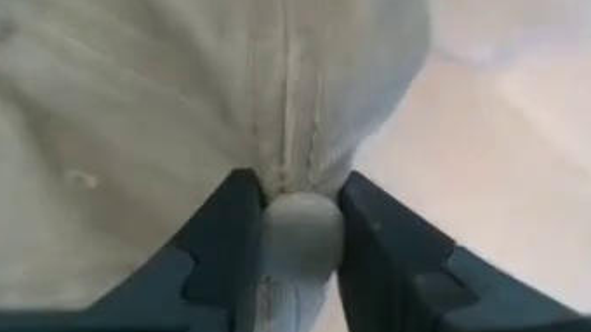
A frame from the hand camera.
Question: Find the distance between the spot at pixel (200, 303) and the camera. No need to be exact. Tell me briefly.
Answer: Maybe 6 centimetres.

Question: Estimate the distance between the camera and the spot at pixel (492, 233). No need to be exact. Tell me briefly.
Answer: Estimated at 23 centimetres.

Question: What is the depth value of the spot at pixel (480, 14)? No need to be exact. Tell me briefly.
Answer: 24 centimetres or so.

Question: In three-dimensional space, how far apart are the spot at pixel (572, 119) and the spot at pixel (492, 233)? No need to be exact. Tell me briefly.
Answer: ~6 centimetres

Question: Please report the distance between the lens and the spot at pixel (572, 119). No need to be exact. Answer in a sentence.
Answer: The camera is 24 centimetres from the spot at pixel (572, 119).

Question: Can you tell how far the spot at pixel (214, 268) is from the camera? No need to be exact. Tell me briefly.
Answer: Around 7 centimetres.

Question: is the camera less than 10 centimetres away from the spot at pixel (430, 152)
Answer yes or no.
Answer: no

